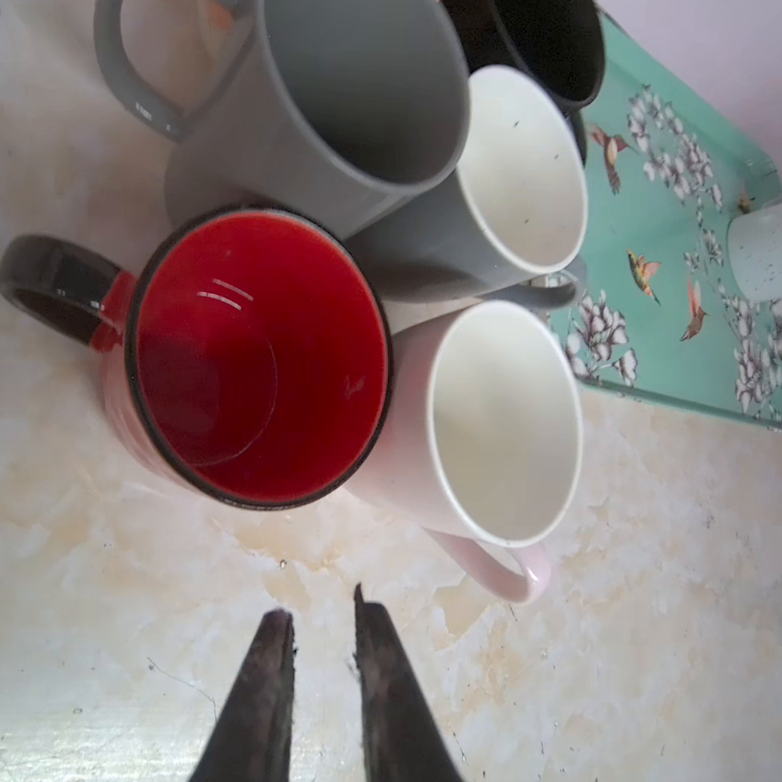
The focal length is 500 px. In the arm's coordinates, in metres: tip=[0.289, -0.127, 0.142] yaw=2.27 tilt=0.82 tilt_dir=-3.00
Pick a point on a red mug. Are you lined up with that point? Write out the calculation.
Red mug: pixel (256, 363)
Spot straight below the gripper: (157, 549)
Gap right in the image: about 0.040 m
Gap up in the image: about 0.075 m
Image right, in the arm's axes = (cos(yaw), sin(yaw)) = (cos(2.27), sin(2.27)) = (-0.644, 0.765)
Image up, in the arm's axes = (-sin(yaw), cos(yaw)) = (-0.765, -0.644)
Move = gap right * image right + gap up * image up = 0.040 * (-0.644, 0.765) + 0.075 * (-0.765, -0.644) = (-0.083, -0.018) m
Target = tip + move = (0.289, -0.127) + (-0.083, -0.018) = (0.206, -0.145) m
Distance to move = sqrt((-0.083)^2 + (-0.018)^2) = 0.085 m
Lined up (within 0.02 m)? 0.085 >= 0.02, so no
